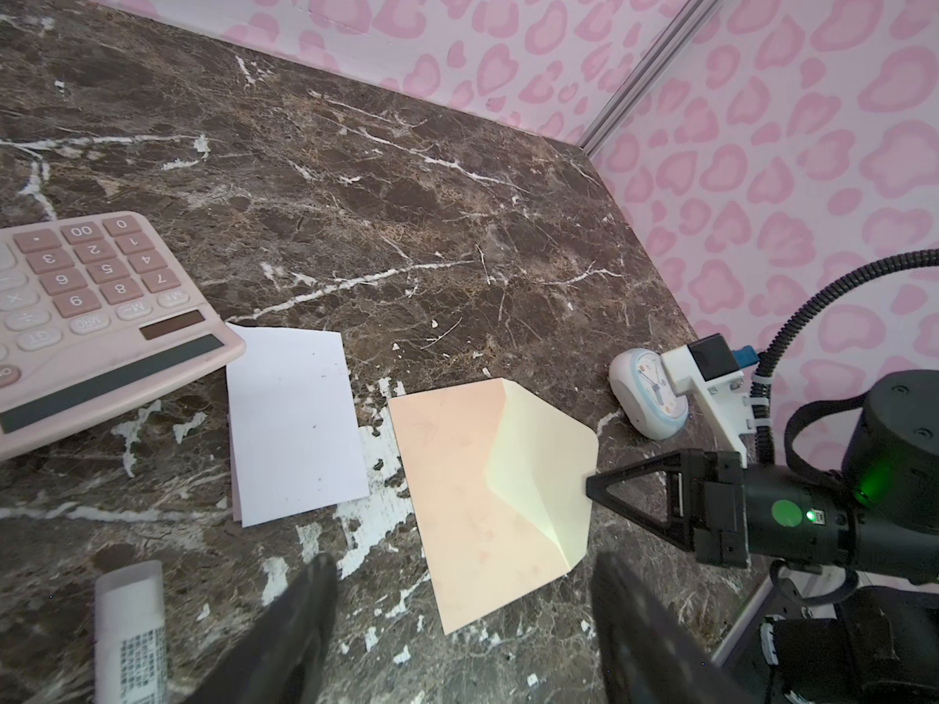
the pink calculator left/right from fingers (cm): 22.0 left
the pink calculator forward distance from tips along the approach axis (cm): 14.6
